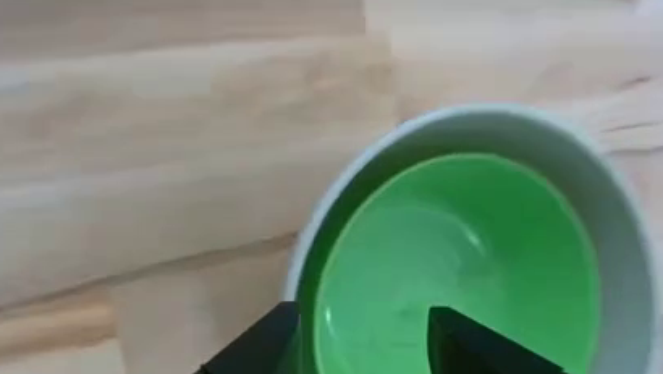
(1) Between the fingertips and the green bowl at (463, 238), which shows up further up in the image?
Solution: The green bowl at (463, 238) is further up in the image.
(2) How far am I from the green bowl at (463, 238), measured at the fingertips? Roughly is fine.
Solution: It's 14 centimetres.
